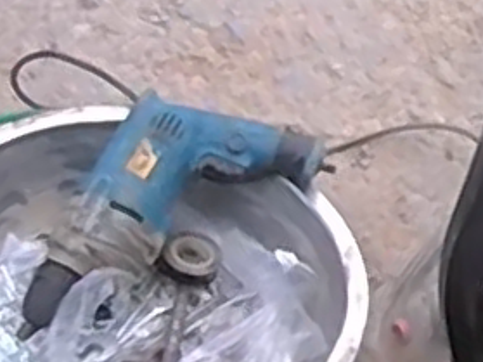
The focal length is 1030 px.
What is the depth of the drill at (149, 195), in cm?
93.5
